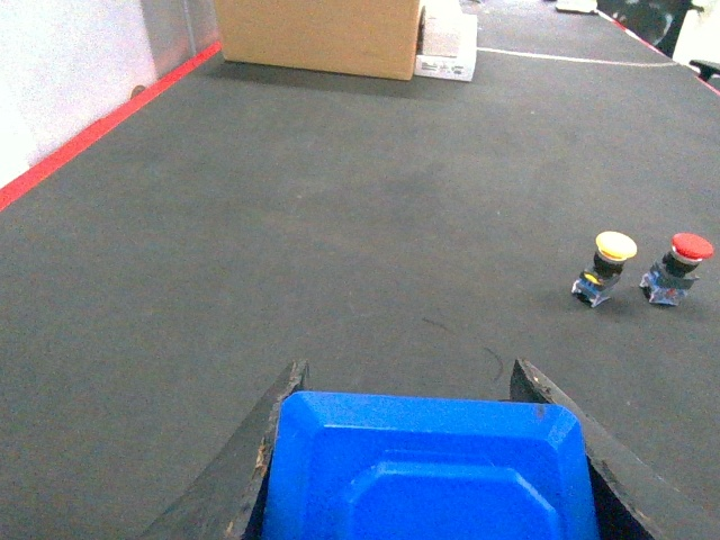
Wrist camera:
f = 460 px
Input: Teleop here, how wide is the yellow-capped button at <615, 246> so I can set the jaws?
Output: 0.038 m
